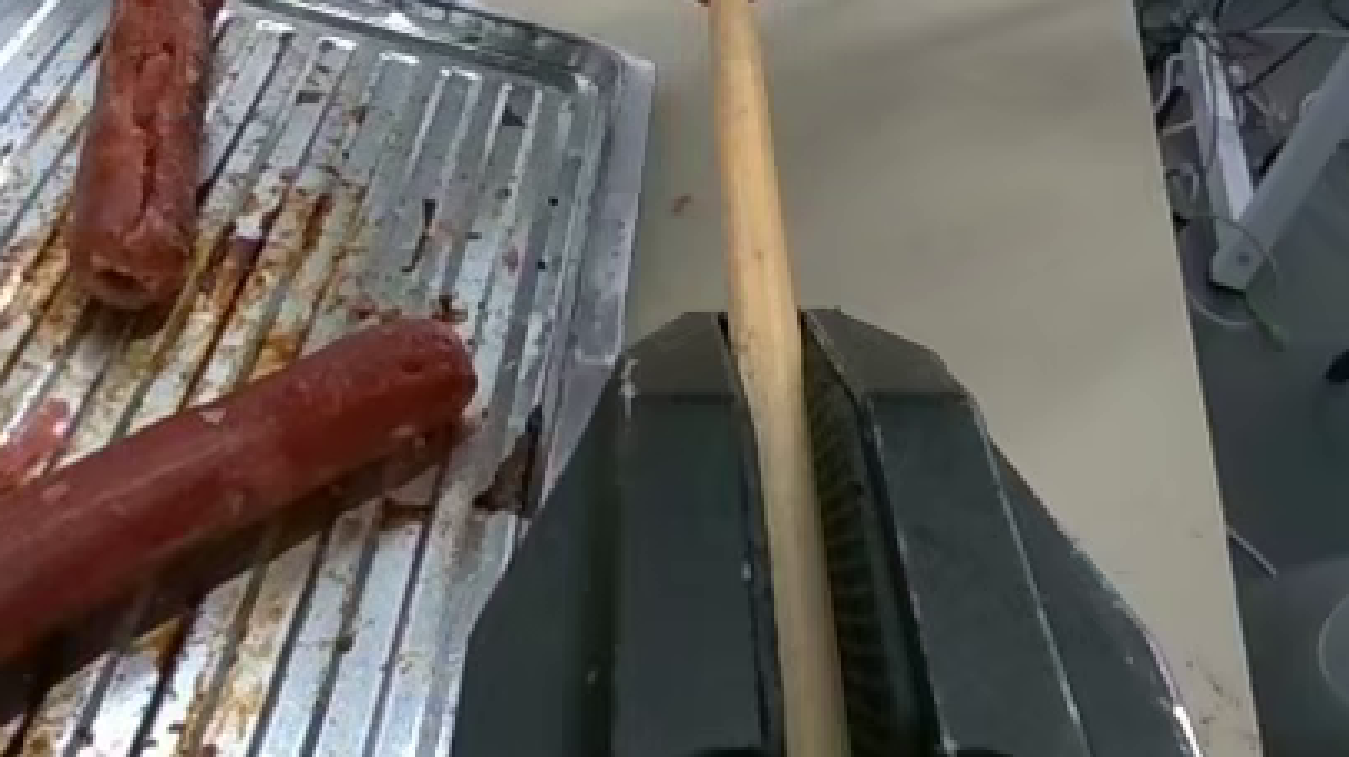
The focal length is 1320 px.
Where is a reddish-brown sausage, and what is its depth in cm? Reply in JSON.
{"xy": [141, 170], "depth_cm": 20.8}
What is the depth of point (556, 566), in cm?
7.0
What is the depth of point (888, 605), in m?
0.066
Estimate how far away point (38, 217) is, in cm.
21.5
